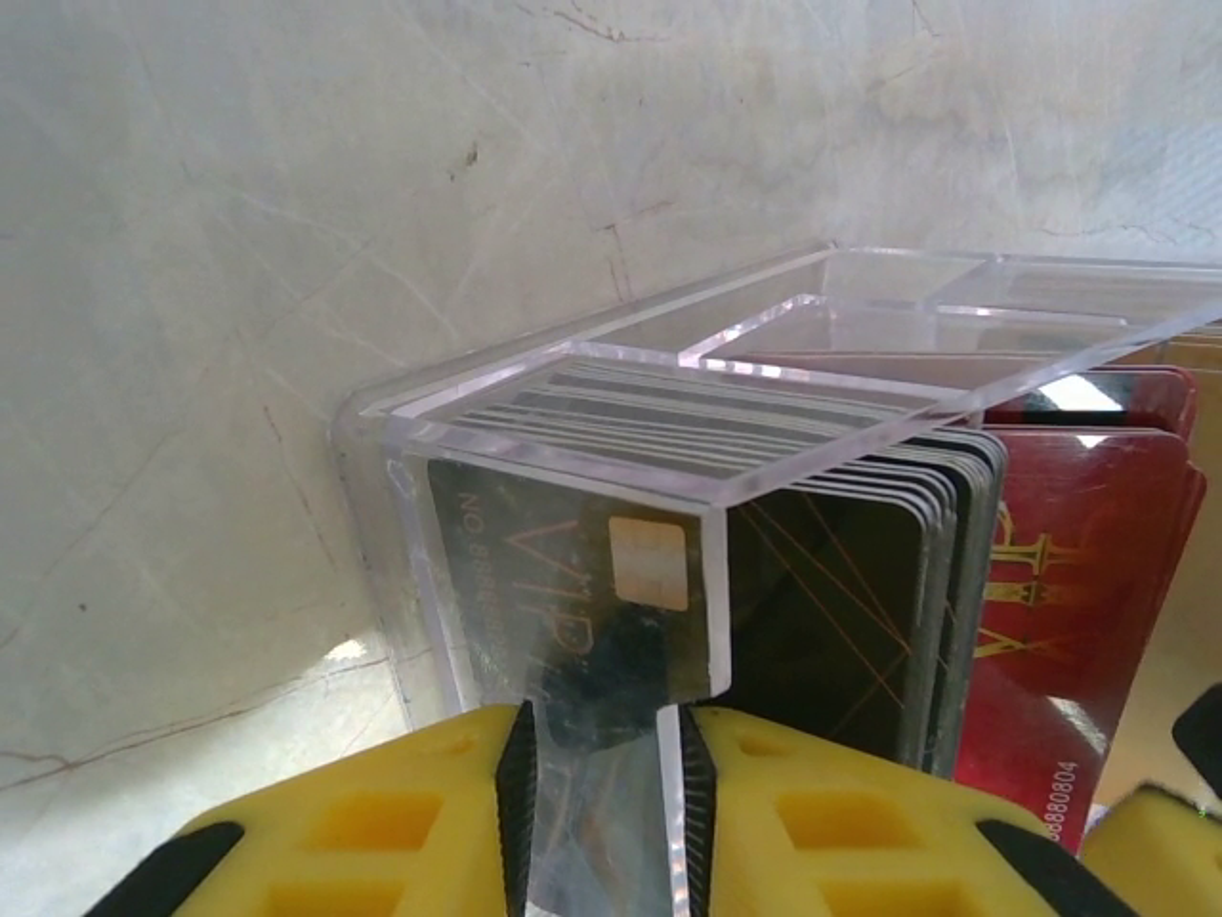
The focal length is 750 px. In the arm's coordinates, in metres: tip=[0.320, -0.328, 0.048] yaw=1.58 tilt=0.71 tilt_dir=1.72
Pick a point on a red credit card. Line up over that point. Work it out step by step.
Red credit card: at (1089, 533)
Spot straight below the gripper: (606, 744)
Offset right in the picture ≈ 0.048 m
Offset up in the picture ≈ 0.026 m
Picture right, in the arm's axes = (cos(yaw), sin(yaw)) = (cos(1.58), sin(1.58)) = (-0.009, 1.000)
Picture up, in the arm's axes = (-sin(yaw), cos(yaw)) = (-1.000, -0.009)
Move = offset right × picture right + offset up × picture up = 0.048 × (-0.009, 1.000) + 0.026 × (-1.000, -0.009) = (-0.026, 0.048) m
Goal = tip + move = (0.320, -0.328) + (-0.026, 0.048) = (0.294, -0.280) m
Length of the move = √((-0.026)² + 0.048²) = 0.055 m
Lined up to begin with (within 0.02 m)? 0.055 ≥ 0.02, so no
